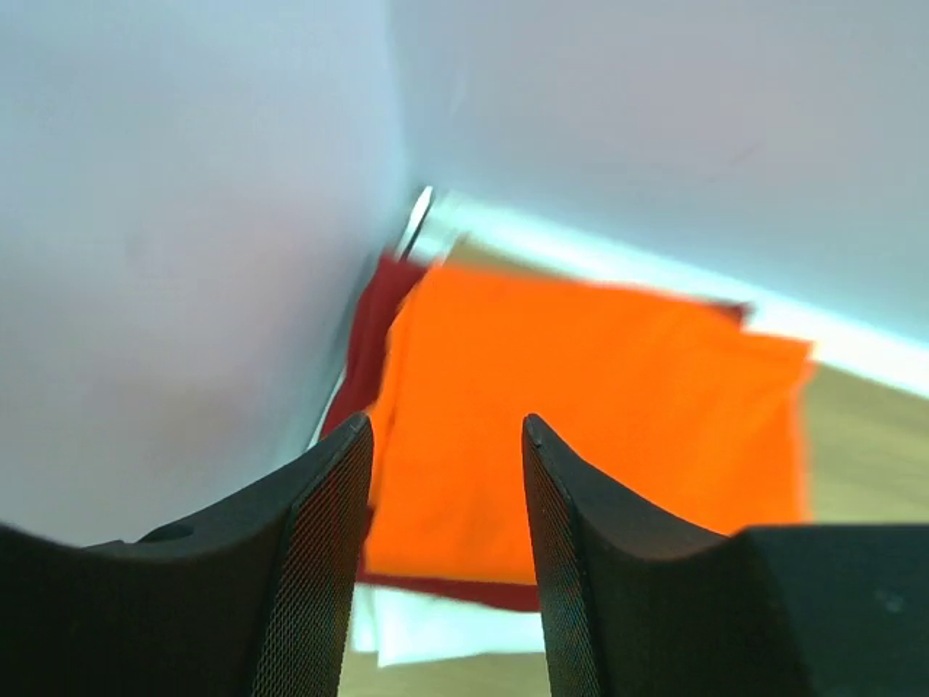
What is the fingertip distance to the orange cloth at pixel (675, 402) (m)? -> Roughly 0.220 m.
